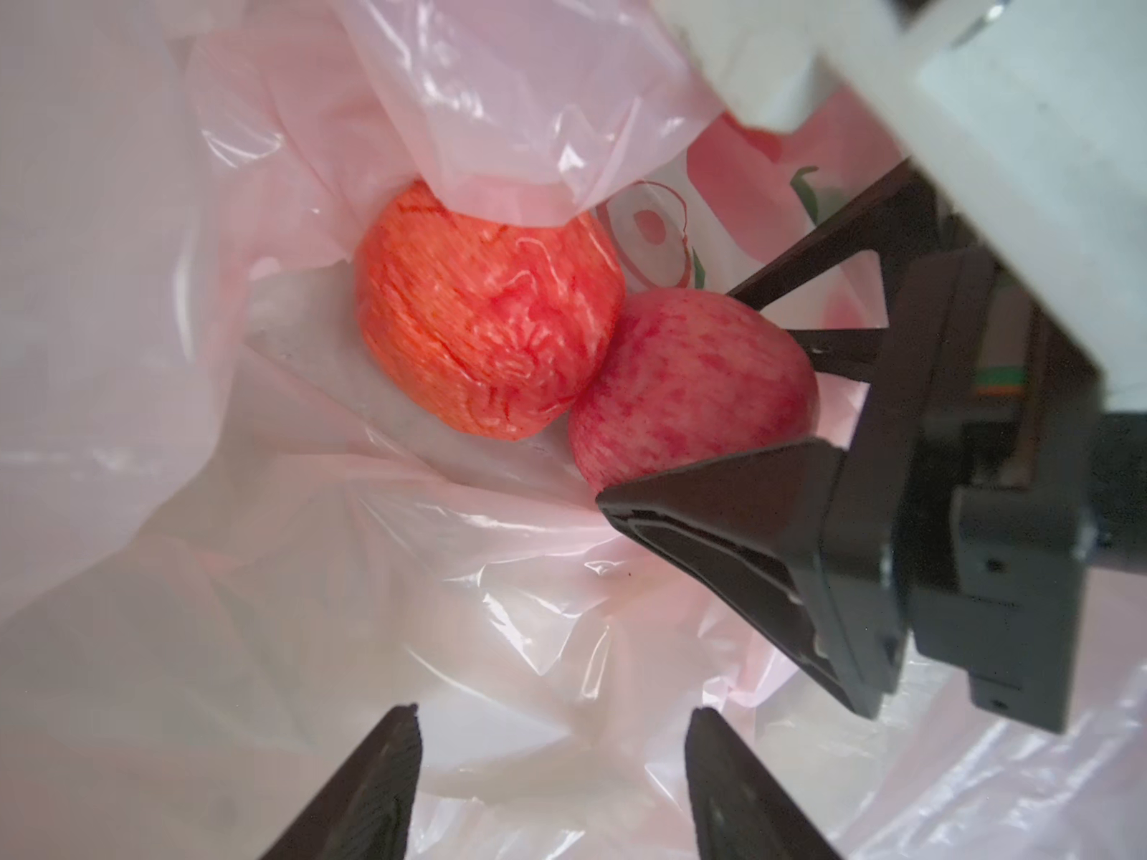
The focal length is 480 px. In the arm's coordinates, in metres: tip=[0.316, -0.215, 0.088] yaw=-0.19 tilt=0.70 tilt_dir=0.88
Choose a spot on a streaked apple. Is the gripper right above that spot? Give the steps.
Streaked apple: at (695, 371)
Where the gripper would land: (480, 635)
Gap right in the image ≈ 0.040 m
Gap up in the image ≈ 0.072 m
Image right, in the arm's axes = (cos(yaw), sin(yaw)) = (cos(-0.19), sin(-0.19)) = (0.982, -0.189)
Image up, in the arm's axes = (-sin(yaw), cos(yaw)) = (0.189, 0.982)
Move = gap right × image right + gap up × image up = 0.040 × (0.982, -0.189) + 0.072 × (0.189, 0.982) = (0.053, 0.063) m
New position = tip + move = (0.316, -0.215) + (0.053, 0.063) = (0.369, -0.152) m
Length of the move = √(0.053² + 0.063²) = 0.082 m
Lined up (within 0.02 m)? 0.082 ≥ 0.02, so no
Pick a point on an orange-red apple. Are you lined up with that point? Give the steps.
Orange-red apple: at (481, 312)
Where the gripper would land: (480, 635)
Gap right in the image ≈ -0.015 m
Gap up in the image ≈ 0.081 m
Image right, in the arm's axes = (cos(yaw), sin(yaw)) = (cos(-0.19), sin(-0.19)) = (0.982, -0.189)
Image up, in the arm's axes = (-sin(yaw), cos(yaw)) = (0.189, 0.982)
Move = gap right × image right + gap up × image up = -0.015 × (0.982, -0.189) + 0.081 × (0.189, 0.982) = (0.001, 0.082) m
New position = tip + move = (0.316, -0.215) + (0.001, 0.082) = (0.317, -0.133) m
Length of the move = √(0.001² + 0.082²) = 0.082 m
Lined up (within 0.02 m)? 0.082 ≥ 0.02, so no
